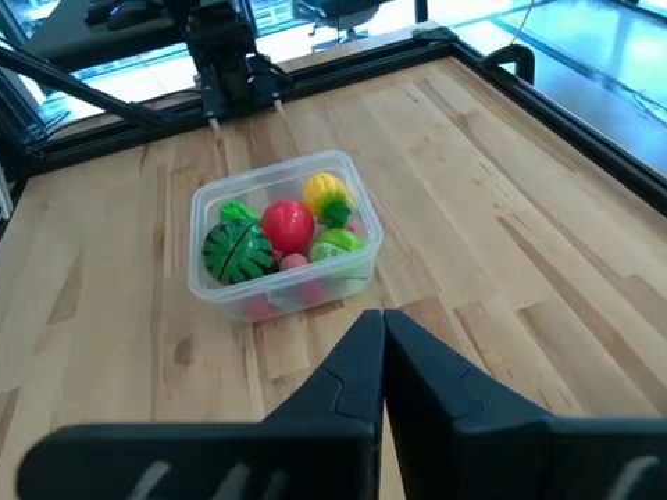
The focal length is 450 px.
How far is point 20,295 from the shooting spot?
0.500 m

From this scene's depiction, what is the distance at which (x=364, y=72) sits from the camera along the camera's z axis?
0.745 meters

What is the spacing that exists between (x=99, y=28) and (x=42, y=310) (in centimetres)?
80.2

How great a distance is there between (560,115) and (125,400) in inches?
22.25

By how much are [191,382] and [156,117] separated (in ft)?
1.609

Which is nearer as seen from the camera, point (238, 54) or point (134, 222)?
point (134, 222)

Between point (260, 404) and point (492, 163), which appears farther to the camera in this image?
point (492, 163)

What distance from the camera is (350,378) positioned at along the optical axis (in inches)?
2.75

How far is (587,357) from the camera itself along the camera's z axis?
0.337 m

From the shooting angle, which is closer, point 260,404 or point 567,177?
point 260,404

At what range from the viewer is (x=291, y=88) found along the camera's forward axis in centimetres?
74.0

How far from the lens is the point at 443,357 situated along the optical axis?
0.077 meters

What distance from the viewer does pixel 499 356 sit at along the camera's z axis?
1.149ft

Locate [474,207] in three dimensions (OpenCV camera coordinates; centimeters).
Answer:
(15.0, -4.5, 47.6)

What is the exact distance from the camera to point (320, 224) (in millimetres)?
465

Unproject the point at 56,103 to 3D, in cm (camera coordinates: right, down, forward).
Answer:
(-47.7, -25.3, 77.6)

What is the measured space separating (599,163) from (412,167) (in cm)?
20.6

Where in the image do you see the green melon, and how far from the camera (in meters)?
(235, 250), 0.385 meters
